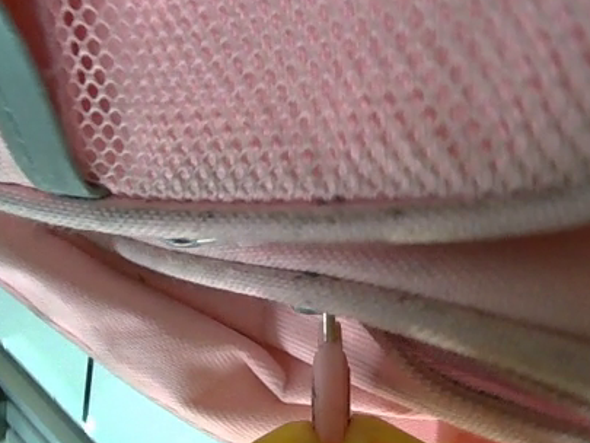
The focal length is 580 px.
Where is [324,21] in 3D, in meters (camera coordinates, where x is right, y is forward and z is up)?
(0.003, 0.065, 0.022)

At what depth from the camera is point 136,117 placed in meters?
0.079

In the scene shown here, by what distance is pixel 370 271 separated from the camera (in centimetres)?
8.1

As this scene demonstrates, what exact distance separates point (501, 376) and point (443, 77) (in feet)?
0.151

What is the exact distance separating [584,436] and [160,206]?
6.8 cm

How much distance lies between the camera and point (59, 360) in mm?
299

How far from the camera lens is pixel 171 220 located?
0.084 m

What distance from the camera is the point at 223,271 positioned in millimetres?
89

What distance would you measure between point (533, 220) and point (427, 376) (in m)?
0.034

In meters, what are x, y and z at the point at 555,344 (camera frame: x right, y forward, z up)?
(0.037, 0.078, -0.017)

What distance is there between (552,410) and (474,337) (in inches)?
0.62

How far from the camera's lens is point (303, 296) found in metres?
0.085

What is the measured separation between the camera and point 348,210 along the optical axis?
76mm

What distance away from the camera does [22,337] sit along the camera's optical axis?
0.317 m

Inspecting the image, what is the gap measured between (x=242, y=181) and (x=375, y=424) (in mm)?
41

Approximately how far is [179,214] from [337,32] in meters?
0.034

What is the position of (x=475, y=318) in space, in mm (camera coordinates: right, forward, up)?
(26, 80, -14)

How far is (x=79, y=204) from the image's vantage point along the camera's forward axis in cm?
9.1
